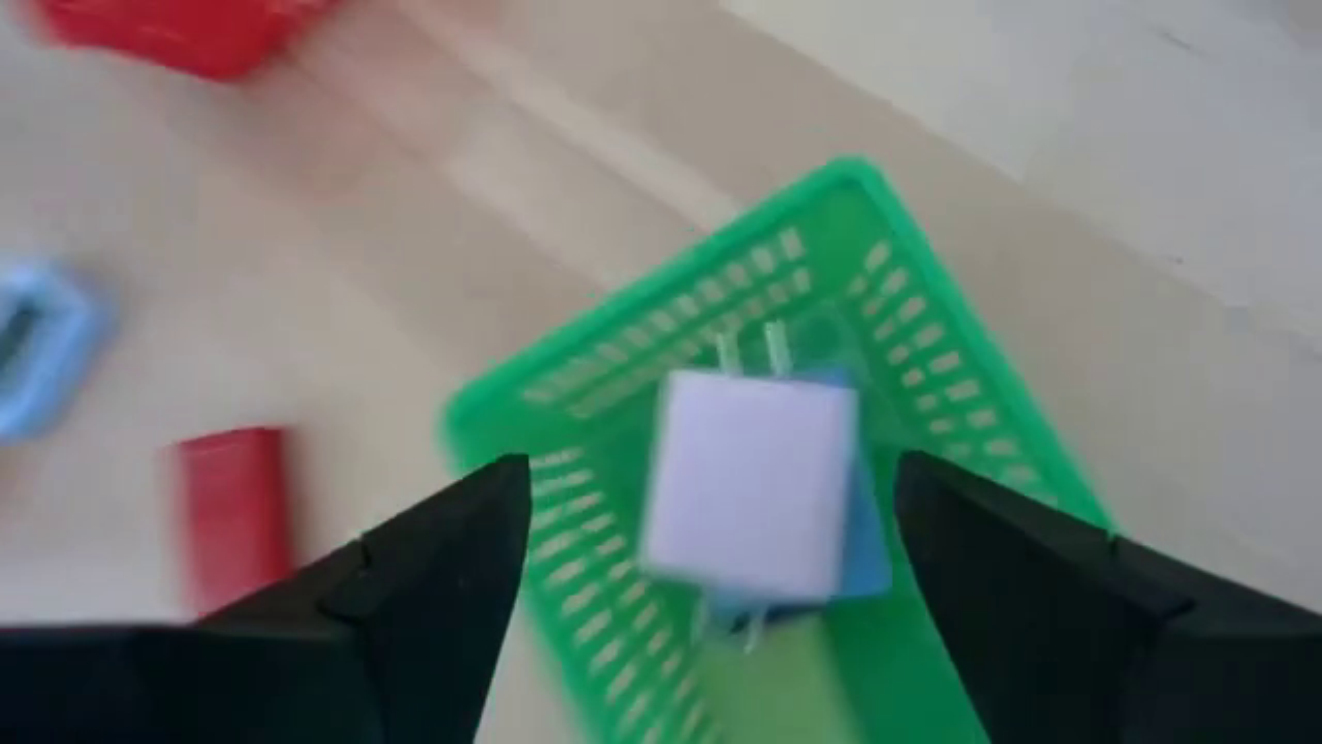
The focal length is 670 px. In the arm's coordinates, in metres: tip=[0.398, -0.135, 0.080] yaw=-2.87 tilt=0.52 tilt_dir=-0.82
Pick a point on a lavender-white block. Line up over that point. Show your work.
Lavender-white block: at (754, 480)
Spot straight below the gripper: (747, 471)
Error right in the picture ≈ 0.001 m
Error up in the picture ≈ -0.002 m
Picture right, in the arm's axes = (cos(yaw), sin(yaw)) = (cos(-2.87), sin(-2.87)) = (-0.963, -0.268)
Picture up, in the arm's axes = (-sin(yaw), cos(yaw)) = (0.268, -0.963)
Move = error right * picture right + error up * picture up = 0.001 * (-0.963, -0.268) + (-0.002) * (0.268, -0.963) = (-0.001, 0.002) m
Target = tip + move = (0.398, -0.135) + (-0.001, 0.002) = (0.397, -0.133) m
Distance to move = sqrt((-0.001)^2 + 0.002^2) = 0.002 m
Lined up already (within 0.02 m)? 0.002 < 0.02, so yes
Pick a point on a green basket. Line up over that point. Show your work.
Green basket: at (622, 416)
Spot straight below the gripper: (747, 471)
Error right in the picture ≈ -0.041 m
Error up in the picture ≈ 0.012 m
Picture right, in the arm's axes = (cos(yaw), sin(yaw)) = (cos(-2.87), sin(-2.87)) = (-0.963, -0.268)
Picture up, in the arm's axes = (-sin(yaw), cos(yaw)) = (0.268, -0.963)
Move = error right * picture right + error up * picture up = -0.041 * (-0.963, -0.268) + 0.012 * (0.268, -0.963) = (0.043, -0.001) m
Target = tip + move = (0.398, -0.135) + (0.043, -0.001) = (0.441, -0.136) m
Distance to move = sqrt(0.043^2 + (-0.001)^2) = 0.043 m
Lined up already (within 0.02 m)? 0.043 >= 0.02, so no
